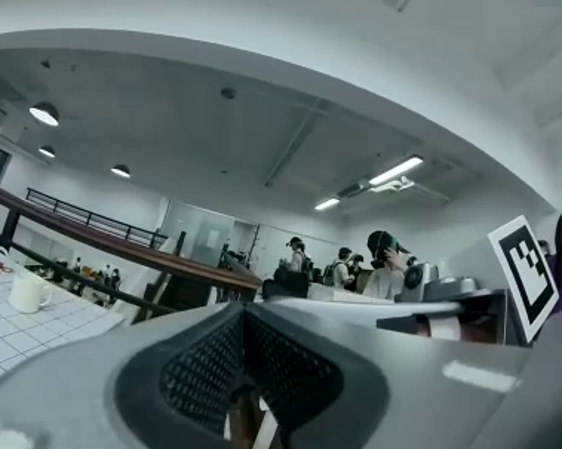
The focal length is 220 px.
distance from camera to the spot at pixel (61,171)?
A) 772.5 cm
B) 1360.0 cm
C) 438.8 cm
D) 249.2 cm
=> C
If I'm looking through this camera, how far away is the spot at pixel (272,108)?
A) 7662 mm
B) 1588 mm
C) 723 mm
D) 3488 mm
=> D
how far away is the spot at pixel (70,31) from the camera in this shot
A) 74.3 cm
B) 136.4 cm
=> A
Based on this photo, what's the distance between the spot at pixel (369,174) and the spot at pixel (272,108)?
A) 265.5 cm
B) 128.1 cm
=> A
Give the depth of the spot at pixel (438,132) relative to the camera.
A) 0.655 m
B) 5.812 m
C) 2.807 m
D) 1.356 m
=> D
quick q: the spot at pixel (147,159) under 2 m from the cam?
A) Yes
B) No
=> B
